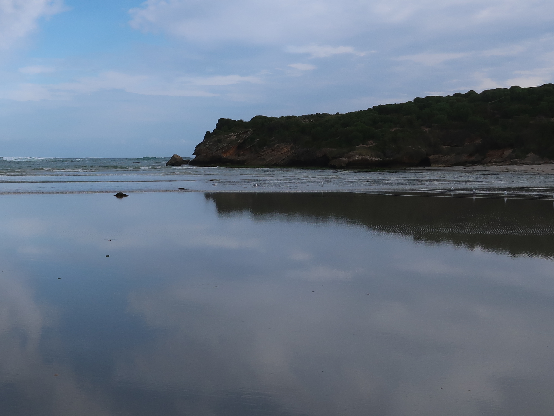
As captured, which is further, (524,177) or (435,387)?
(524,177)

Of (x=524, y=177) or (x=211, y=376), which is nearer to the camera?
(x=211, y=376)

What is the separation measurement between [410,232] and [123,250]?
265 inches

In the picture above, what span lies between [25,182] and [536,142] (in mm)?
64397

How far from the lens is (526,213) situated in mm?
19344

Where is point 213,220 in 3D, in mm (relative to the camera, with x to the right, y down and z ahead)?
(-1733, 317, 16287)

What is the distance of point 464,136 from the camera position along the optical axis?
8302 cm

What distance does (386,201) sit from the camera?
76.7ft

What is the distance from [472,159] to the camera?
8005 centimetres

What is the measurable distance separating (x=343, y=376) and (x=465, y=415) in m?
0.95

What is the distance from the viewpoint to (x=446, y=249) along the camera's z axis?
12002mm

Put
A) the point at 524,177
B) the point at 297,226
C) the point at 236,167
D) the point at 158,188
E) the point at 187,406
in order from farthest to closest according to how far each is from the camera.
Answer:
the point at 236,167 > the point at 524,177 > the point at 158,188 > the point at 297,226 > the point at 187,406

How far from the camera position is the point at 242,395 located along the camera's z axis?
475cm

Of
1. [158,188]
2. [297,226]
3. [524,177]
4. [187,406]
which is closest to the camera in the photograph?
[187,406]

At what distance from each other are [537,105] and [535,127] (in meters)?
5.20

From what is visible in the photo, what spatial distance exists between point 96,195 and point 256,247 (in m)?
15.2

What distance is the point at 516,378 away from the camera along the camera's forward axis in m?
5.45

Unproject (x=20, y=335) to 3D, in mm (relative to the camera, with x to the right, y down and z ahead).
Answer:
(-2496, 1242, 5734)

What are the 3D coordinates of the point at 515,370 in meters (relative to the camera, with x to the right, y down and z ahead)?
(1.91, 1.32, 5.62)

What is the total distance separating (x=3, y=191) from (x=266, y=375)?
974 inches

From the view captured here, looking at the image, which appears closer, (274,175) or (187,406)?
(187,406)

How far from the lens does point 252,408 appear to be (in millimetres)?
4504

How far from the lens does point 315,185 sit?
3547cm
